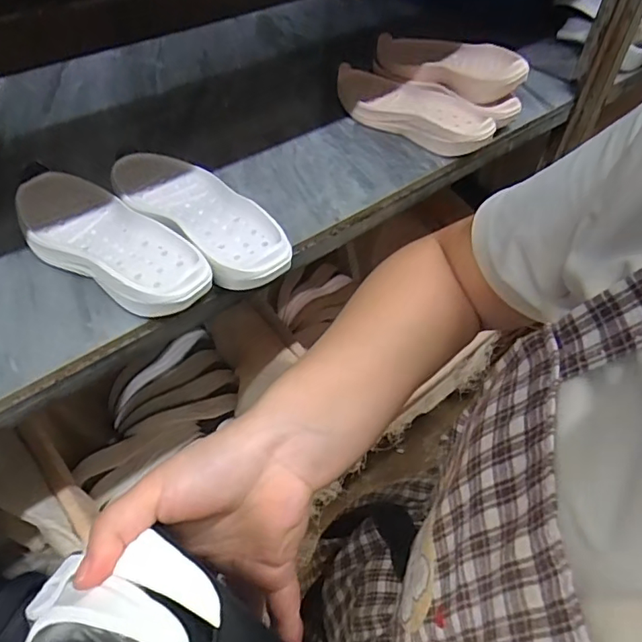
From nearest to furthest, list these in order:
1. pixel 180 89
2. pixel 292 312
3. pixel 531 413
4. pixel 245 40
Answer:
pixel 531 413 < pixel 180 89 < pixel 245 40 < pixel 292 312

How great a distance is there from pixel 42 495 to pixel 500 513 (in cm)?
81.5

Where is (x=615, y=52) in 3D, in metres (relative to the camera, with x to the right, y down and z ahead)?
(0.491, -0.449, 0.882)

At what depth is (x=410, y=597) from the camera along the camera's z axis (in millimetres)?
262

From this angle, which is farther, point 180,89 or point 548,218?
point 180,89

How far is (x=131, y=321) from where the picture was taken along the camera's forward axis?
1.752 ft

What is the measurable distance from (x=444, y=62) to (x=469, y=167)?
0.177 m

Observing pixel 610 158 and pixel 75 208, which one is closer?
pixel 610 158

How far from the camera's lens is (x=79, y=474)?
1064 mm

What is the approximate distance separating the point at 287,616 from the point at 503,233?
239 millimetres

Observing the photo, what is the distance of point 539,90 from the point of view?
2.920ft

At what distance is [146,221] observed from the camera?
1.884ft

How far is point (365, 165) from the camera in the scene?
74.1cm

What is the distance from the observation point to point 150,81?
0.911 metres

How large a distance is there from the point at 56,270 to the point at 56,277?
0.010 metres

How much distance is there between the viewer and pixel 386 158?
75.7 cm

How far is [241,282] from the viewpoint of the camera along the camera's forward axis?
0.536 meters

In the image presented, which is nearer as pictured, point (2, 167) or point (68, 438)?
point (2, 167)

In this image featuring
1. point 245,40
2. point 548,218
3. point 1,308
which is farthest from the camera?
point 245,40

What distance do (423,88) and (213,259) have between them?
0.488m

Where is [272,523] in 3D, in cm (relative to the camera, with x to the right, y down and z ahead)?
(-2.4, 9.9, 26.6)

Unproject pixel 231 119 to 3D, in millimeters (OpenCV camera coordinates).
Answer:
(-175, -394, 1027)

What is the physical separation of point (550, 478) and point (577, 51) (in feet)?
3.547
